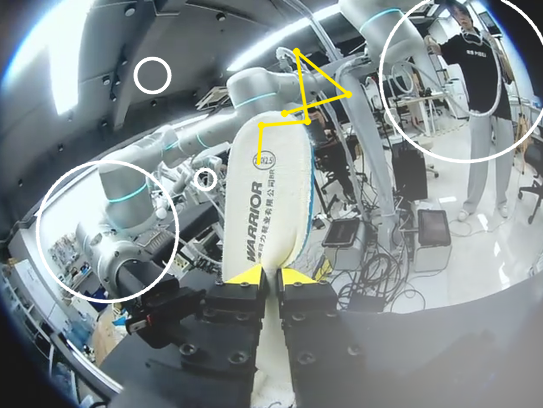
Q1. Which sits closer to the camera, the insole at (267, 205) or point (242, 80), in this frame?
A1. The insole at (267, 205).

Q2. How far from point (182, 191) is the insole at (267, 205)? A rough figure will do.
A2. 1479 mm.

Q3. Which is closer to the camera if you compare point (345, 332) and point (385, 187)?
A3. Point (345, 332).

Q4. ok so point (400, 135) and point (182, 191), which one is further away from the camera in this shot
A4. Point (400, 135).

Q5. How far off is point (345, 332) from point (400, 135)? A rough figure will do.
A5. 3970 mm.

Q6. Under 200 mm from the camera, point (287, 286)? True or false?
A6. True.

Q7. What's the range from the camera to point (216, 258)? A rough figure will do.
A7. 1912 mm.

